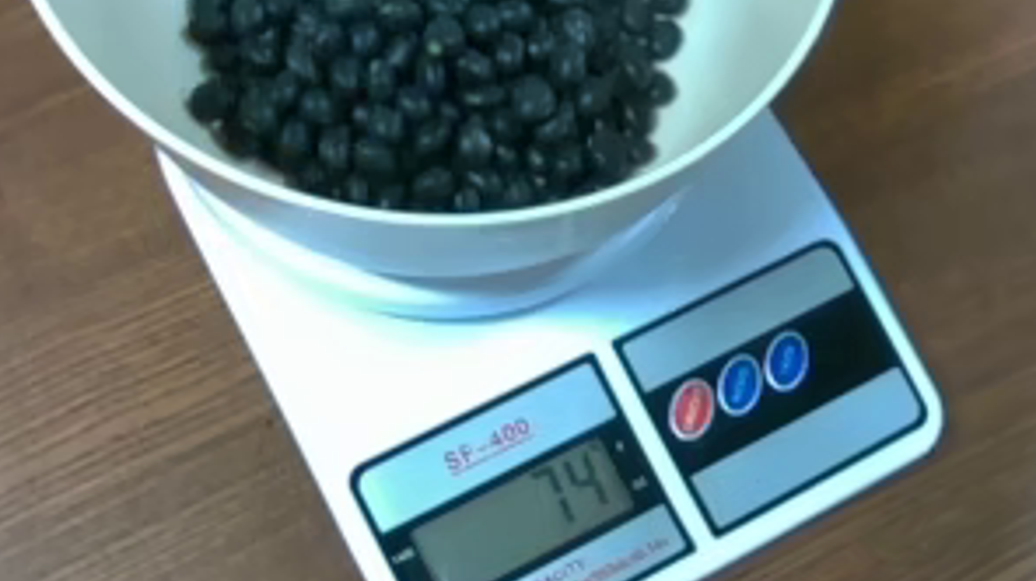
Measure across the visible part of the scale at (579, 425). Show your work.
Physical size ≈ 15.0 cm
Edges: (300, 441), (811, 173)
Size in the image = √((811 − 300)² + (441 − 173)²) = 577 px
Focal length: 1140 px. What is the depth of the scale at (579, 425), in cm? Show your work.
Distance from the camera = focal length × physical size ÷ size in the image = 1140 × 15.0 ÷ 577 = 29.6 cm
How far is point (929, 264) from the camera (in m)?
0.328
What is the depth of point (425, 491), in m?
0.271
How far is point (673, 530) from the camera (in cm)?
28.0
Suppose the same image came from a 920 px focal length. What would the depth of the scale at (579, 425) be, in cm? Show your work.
Distance from the camera = focal length × physical size ÷ size in the image = 920 × 15.0 ÷ 577 = 23.9 cm
